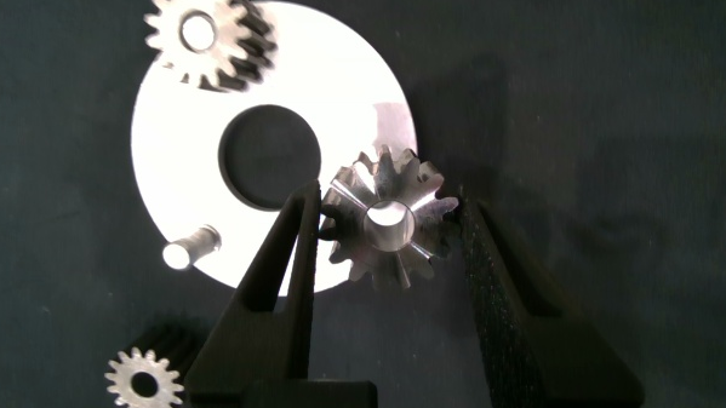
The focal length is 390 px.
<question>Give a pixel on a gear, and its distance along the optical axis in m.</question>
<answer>(386, 220), 0.114 m</answer>
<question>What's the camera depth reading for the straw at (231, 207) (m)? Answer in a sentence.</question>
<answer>I can't see the straw here.</answer>
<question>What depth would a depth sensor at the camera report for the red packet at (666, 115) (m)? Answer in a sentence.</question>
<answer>I don't see the red packet anywhere in the frame.</answer>
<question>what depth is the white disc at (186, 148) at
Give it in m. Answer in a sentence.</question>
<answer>The estimated depth of the white disc at (186, 148) from the camera is 0.178 m.</answer>
